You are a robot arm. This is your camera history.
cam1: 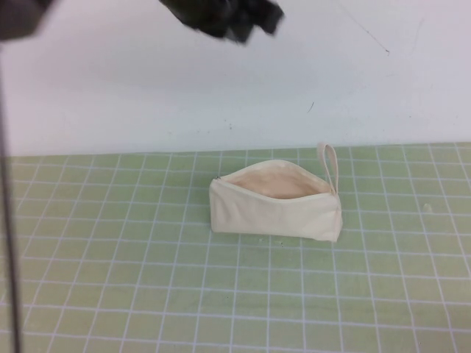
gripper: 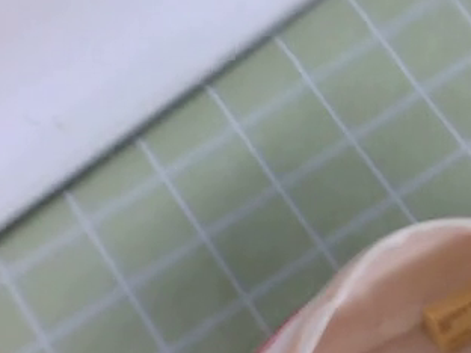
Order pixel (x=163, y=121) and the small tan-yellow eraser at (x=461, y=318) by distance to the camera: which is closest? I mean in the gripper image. The small tan-yellow eraser at (x=461, y=318).
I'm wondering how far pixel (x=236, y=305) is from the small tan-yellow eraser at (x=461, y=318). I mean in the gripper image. 12 cm.
